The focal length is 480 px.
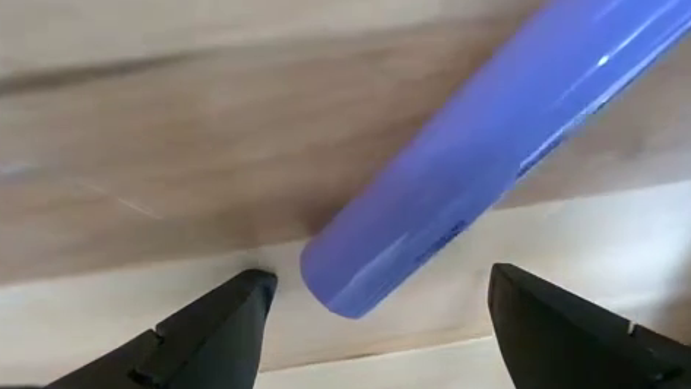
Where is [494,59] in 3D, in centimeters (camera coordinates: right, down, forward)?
(2.5, -2.3, 8.0)

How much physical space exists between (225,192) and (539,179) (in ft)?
0.209

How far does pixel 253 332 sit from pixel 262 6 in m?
0.060

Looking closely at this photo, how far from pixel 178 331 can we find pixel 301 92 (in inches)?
1.67

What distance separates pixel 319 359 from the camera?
0.123 meters

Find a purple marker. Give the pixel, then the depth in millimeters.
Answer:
(526, 130), 78 millimeters

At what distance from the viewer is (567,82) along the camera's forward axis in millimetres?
75

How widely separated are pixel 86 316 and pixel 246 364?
0.120ft

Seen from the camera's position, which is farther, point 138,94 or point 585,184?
point 585,184

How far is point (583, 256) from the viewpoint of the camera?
117 mm

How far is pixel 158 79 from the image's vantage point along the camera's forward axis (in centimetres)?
7.2

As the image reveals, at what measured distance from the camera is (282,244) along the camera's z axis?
97mm

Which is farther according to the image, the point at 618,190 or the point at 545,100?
the point at 618,190

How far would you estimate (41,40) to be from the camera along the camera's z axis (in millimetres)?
65

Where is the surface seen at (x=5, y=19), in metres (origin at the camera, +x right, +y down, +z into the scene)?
(-0.046, -0.023, 0.063)

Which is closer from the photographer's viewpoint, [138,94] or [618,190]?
[138,94]

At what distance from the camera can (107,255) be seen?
0.089 metres

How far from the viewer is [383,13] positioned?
72 mm
